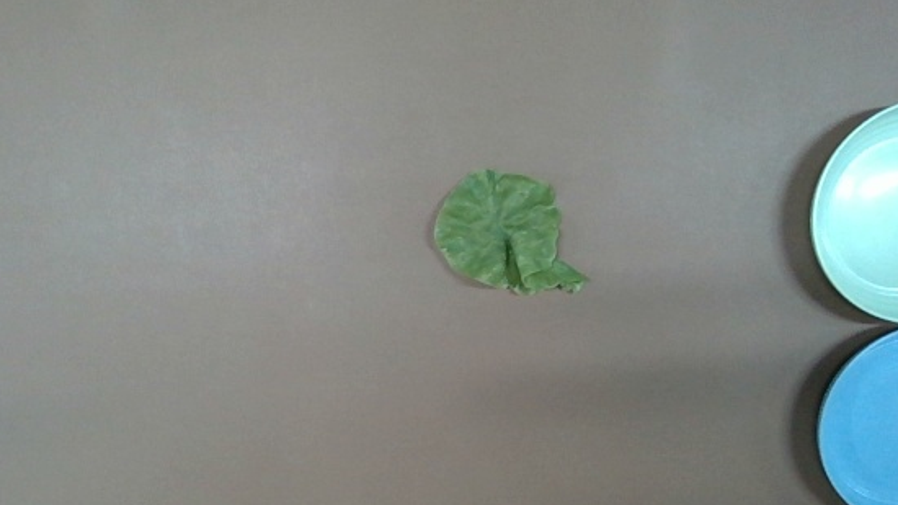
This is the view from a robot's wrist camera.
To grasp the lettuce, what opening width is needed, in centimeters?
11.8 cm
